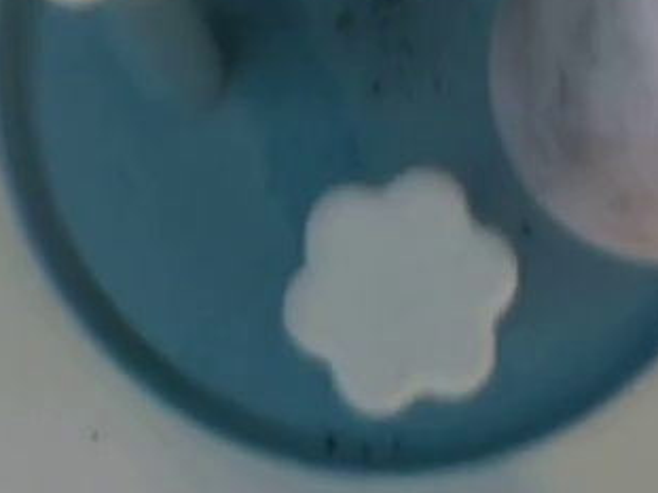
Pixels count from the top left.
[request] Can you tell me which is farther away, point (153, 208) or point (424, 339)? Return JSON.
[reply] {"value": "point (153, 208)"}
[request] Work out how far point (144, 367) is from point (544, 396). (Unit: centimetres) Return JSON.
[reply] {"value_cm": 10}
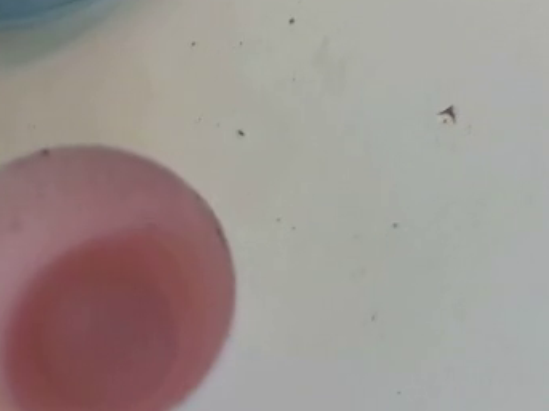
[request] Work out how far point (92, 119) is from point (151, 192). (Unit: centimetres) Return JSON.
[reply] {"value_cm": 4}
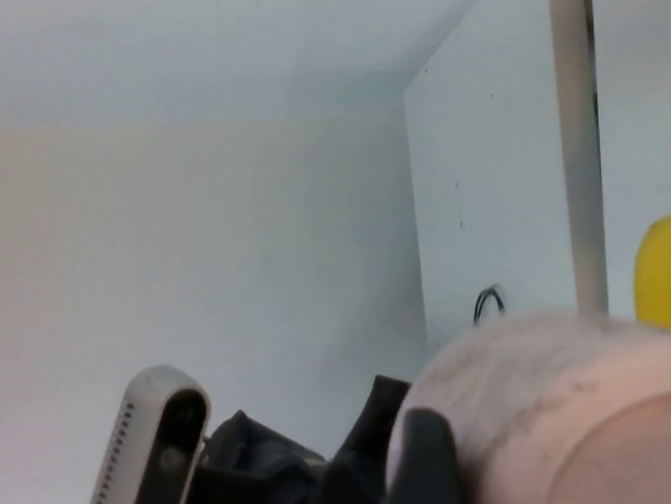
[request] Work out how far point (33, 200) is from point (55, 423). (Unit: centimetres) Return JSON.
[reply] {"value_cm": 36}
